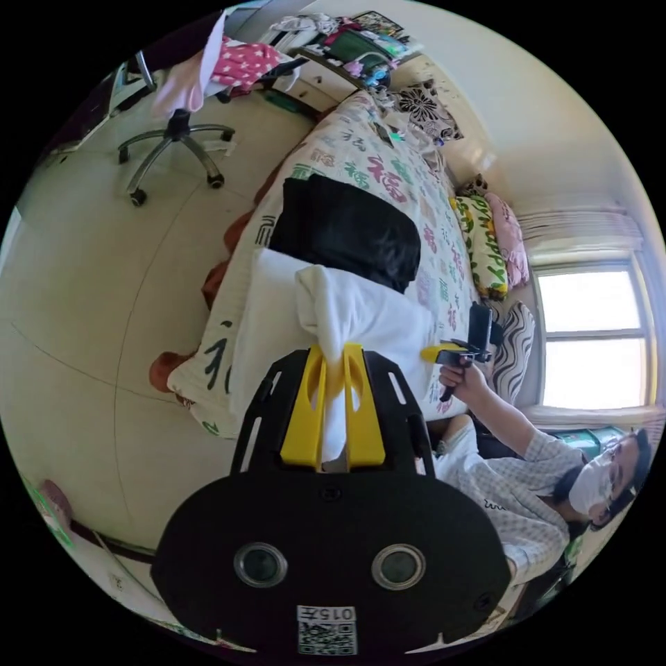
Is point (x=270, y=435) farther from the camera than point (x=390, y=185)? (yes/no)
No
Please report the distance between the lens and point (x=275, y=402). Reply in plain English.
Roughly 8.0 centimeters from the viewpoint.
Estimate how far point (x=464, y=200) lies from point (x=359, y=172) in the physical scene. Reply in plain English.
Close to 128.8 centimeters.
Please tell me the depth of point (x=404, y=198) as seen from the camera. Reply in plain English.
Around 57.1 centimeters.
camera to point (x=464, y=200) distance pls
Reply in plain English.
About 108.4 centimeters from the camera.
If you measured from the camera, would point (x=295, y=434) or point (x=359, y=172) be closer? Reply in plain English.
The closer one is point (x=295, y=434).
